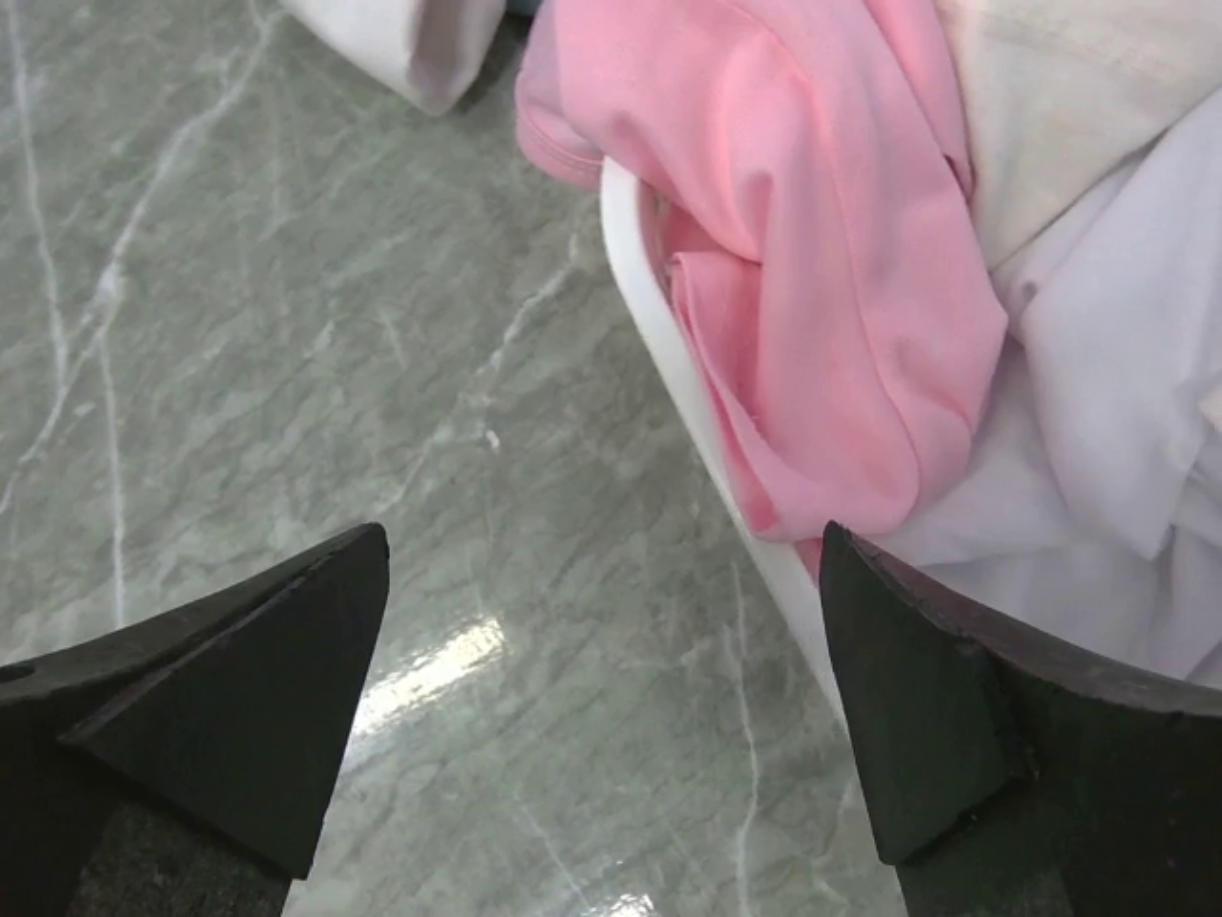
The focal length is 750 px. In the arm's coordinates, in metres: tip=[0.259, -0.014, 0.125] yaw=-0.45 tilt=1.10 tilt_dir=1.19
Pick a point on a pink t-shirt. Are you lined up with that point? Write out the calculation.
Pink t-shirt: pixel (799, 123)
Spot straight below the gripper: (662, 581)
Error right in the image ≈ 0.045 m
Error up in the image ≈ 0.100 m
Image right, in the arm's axes = (cos(yaw), sin(yaw)) = (cos(-0.45), sin(-0.45)) = (0.900, -0.435)
Image up, in the arm's axes = (-sin(yaw), cos(yaw)) = (0.435, 0.900)
Move = error right × image right + error up × image up = 0.045 × (0.900, -0.435) + 0.100 × (0.435, 0.900) = (0.084, 0.070) m
Goal = tip + move = (0.259, -0.014) + (0.084, 0.070) = (0.343, 0.056) m
Length of the move = √(0.084² + 0.070²) = 0.109 m
Lined up (within 0.02 m)? 0.109 ≥ 0.02, so no
